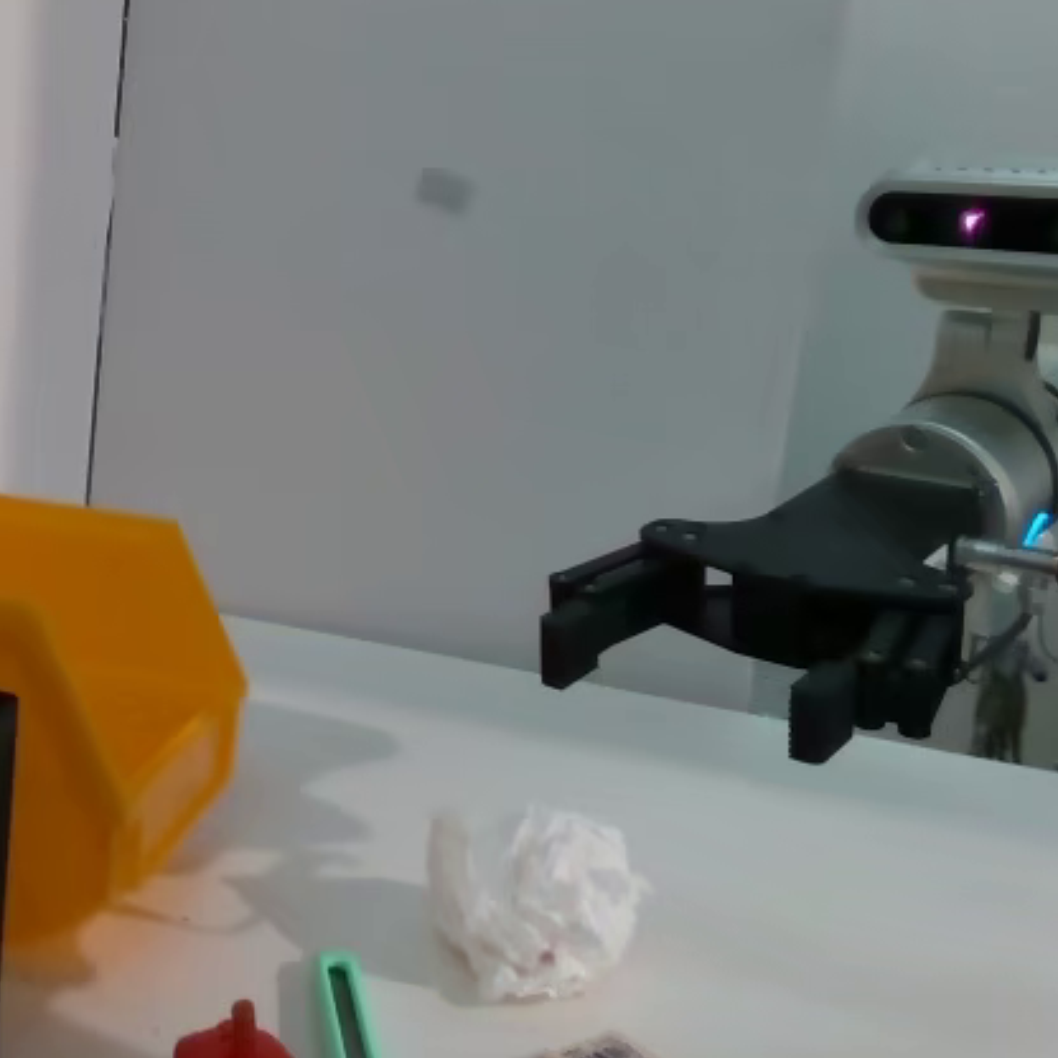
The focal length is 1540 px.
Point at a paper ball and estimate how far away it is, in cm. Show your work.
Pixel: (537, 896)
Edge pixels: (431, 909), (642, 896)
Apparent span = √((642 − 431)² + (909 − 896)²) = 211 px
True span ≈ 7.1 cm
Depth = focal length × true span / apparent span = 1540 × 7.1 / 211 = 51.8 cm
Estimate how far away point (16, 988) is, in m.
0.484
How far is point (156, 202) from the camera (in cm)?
93.4
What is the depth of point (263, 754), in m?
0.711
